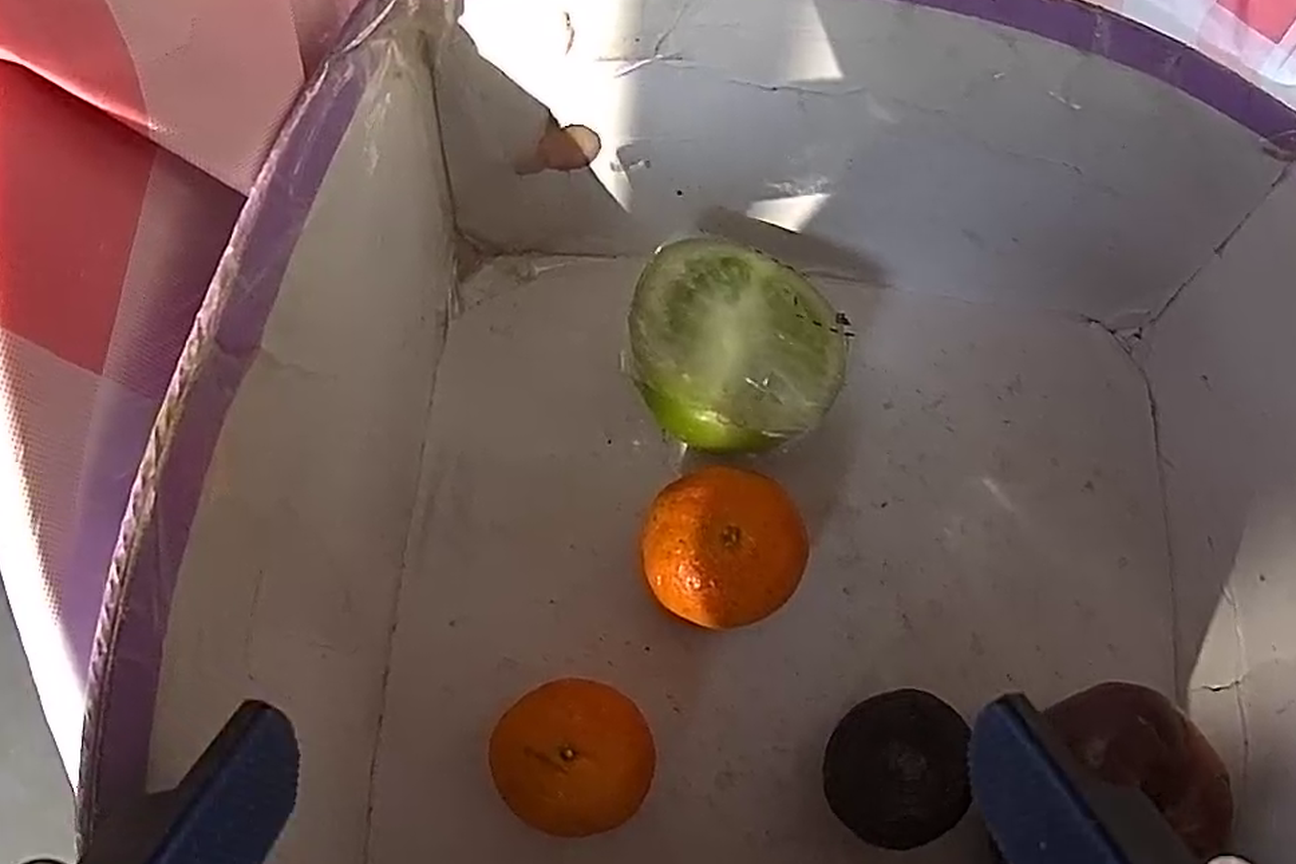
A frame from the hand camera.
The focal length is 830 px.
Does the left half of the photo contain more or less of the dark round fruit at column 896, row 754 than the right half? Less
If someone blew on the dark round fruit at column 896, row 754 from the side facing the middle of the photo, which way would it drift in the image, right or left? Right
